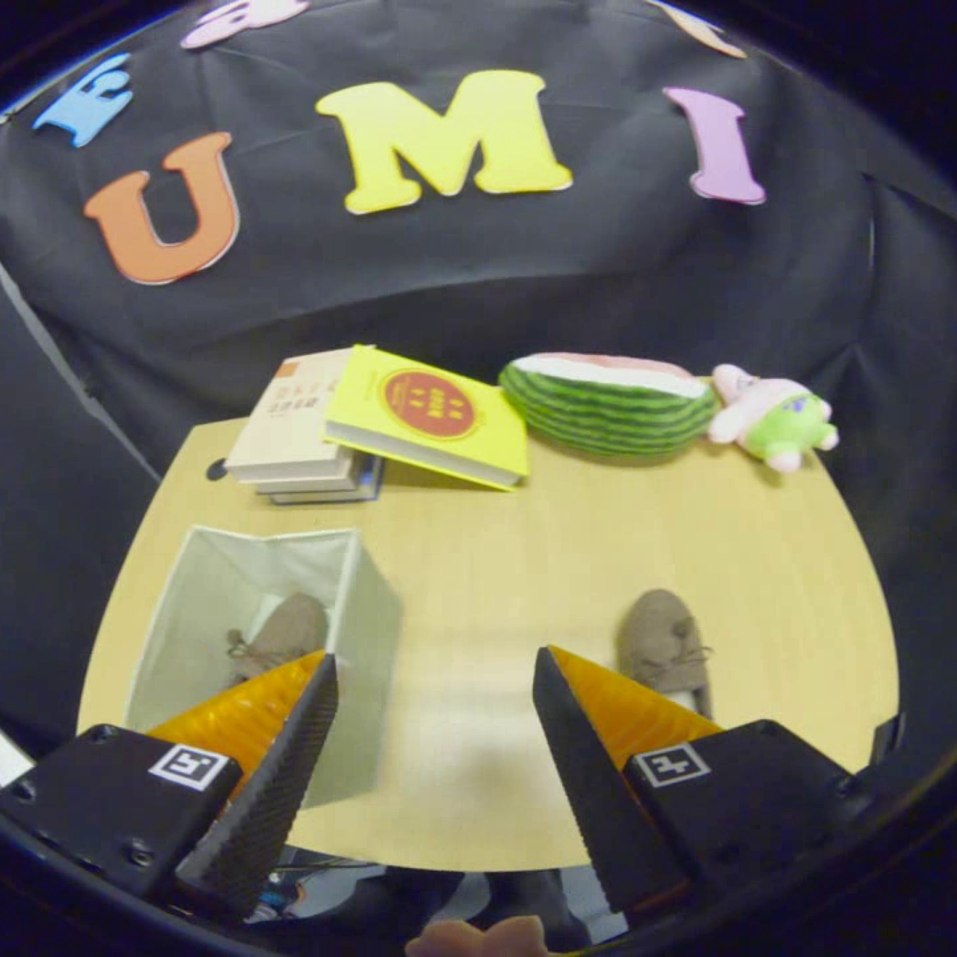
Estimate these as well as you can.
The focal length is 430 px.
Q1. To make space for a caption beside the yellow book, away from the small plush toy near (772, 419), should the image be padded on the left or right edge?
A1. Left

Q2. If someone at the camera is told to take the leftmost of the two, which do they pick, the watermelon toy near (609, 403) or the yellow book?
A2. The yellow book

Q3. If a vertical line is drawn on the image halfway between the watermelon toy near (609, 403) and the small plush toy near (772, 419), is the watermelon toy near (609, 403) to its left or right?
A3. Left

Q4. If you faced the camera, which of your ears, right or left, would be farther from the storage box near (208, 598)?
A4. Left

